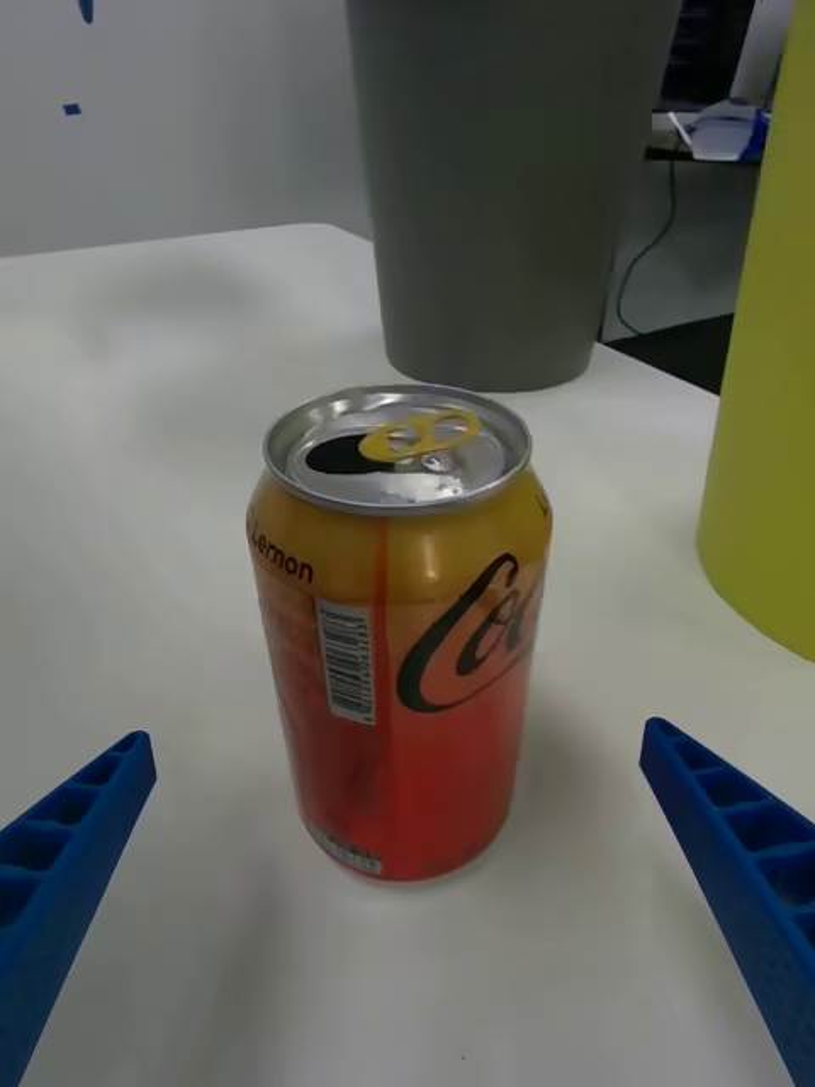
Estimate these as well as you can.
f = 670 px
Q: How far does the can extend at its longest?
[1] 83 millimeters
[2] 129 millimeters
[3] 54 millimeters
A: 2
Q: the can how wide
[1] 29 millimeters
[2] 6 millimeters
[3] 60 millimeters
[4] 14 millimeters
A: 3
